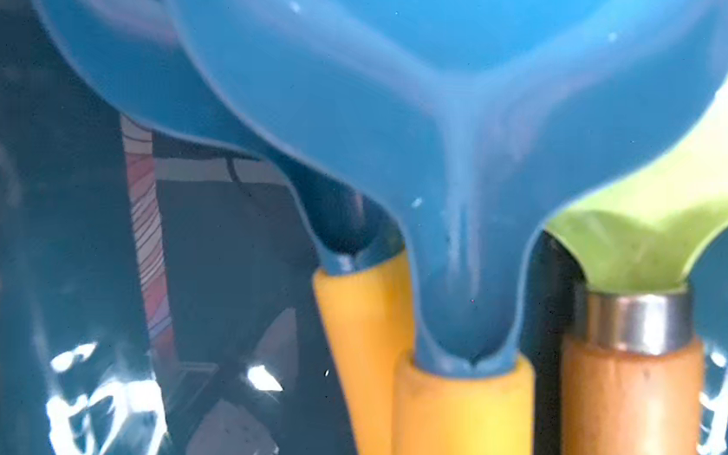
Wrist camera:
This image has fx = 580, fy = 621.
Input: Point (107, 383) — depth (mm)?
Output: 114 millimetres
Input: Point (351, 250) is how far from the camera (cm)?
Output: 8.8 centimetres
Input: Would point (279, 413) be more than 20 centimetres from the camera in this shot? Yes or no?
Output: no
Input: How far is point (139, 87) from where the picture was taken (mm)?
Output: 90 millimetres
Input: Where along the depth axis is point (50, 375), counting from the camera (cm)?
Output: 11.5 centimetres
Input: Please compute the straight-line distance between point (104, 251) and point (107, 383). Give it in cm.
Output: 2.4 centimetres
